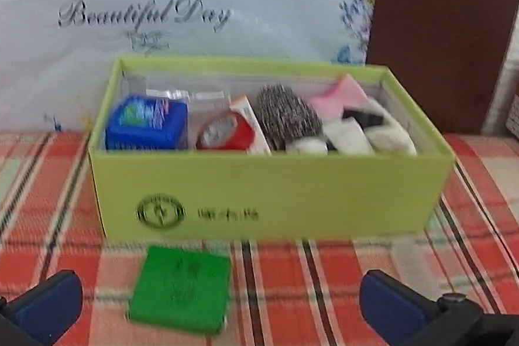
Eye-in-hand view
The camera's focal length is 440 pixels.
Q1. If I push the blue pack from its right side, will it move away from the centre or toward the centre of the photo?
1: toward the centre
2: away from the centre
A1. 2

Q2. Suppose the image is mirrored across its horizontal midline. Is the blue pack then left or right of centre?
1: right
2: left
A2. 2

